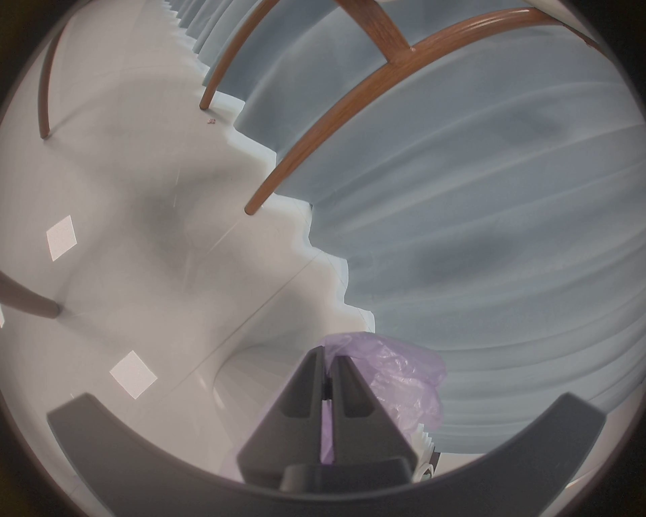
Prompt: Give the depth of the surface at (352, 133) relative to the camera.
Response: 0.262 m

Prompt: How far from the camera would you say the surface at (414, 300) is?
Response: 0.364 m

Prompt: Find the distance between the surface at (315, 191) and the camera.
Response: 0.429 m

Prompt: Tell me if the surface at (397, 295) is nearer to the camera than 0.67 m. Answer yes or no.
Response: Yes

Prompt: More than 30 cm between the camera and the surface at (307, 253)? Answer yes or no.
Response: Yes

